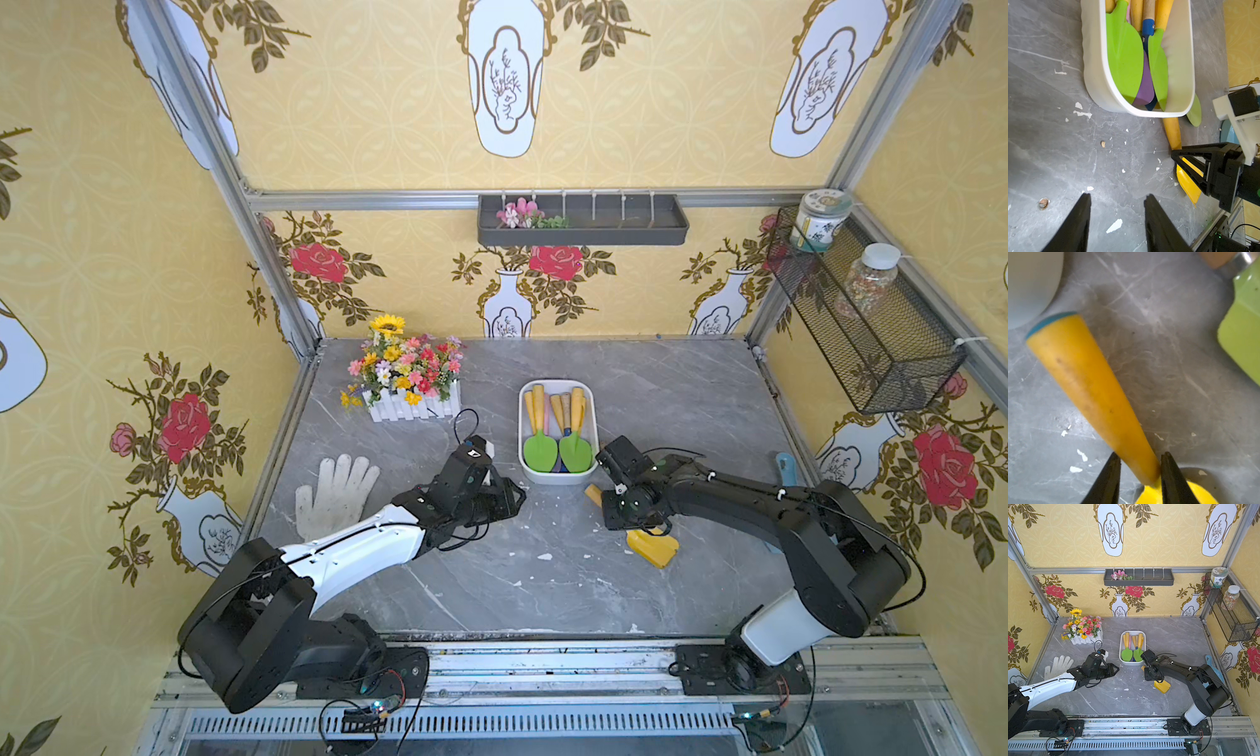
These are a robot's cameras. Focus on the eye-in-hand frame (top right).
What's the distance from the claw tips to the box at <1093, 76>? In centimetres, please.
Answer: 10.3 centimetres
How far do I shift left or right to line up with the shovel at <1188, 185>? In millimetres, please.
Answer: right: 152 millimetres
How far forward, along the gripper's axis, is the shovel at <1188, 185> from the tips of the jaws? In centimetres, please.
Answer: 13.9 centimetres
